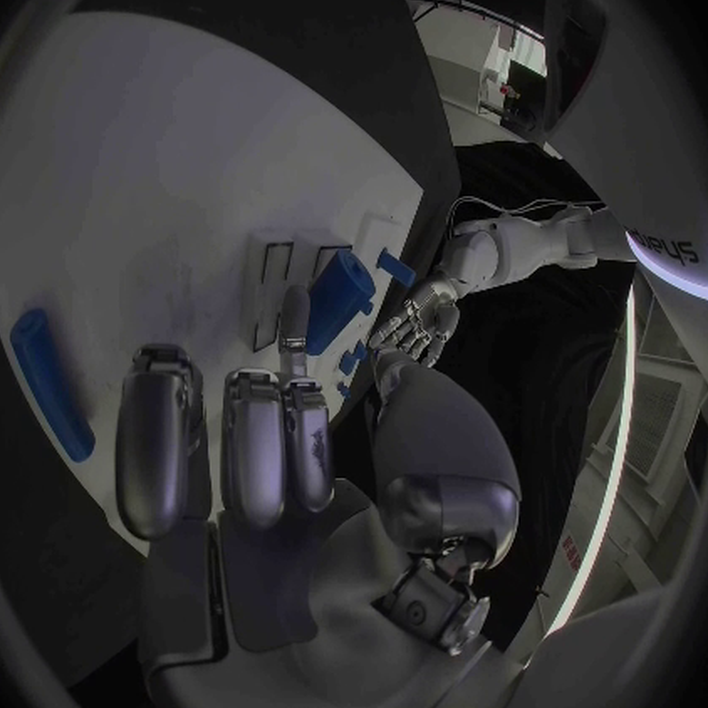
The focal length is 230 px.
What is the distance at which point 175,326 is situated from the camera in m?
0.08

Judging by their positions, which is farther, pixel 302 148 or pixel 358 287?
pixel 358 287

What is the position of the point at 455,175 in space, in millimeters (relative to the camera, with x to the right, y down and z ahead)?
(238, -321, 431)

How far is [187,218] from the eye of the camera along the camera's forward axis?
0.209ft

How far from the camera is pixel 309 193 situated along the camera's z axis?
11.3 centimetres

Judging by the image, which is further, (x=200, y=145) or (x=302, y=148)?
(x=302, y=148)

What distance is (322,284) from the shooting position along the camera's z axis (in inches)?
5.11

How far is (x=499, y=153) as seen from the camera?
0.98m

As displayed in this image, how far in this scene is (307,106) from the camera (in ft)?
0.27

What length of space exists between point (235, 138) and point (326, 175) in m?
0.06

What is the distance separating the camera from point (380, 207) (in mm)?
193

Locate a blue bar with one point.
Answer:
[51, 381]

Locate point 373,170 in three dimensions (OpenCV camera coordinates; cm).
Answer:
(1.7, -11.4, 15.5)

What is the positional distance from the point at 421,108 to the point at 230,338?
0.790 ft

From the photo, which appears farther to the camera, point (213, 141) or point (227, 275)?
point (227, 275)

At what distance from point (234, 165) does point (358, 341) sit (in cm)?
26.5

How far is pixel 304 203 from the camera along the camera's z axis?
114 mm

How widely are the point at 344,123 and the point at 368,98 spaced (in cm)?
2.8
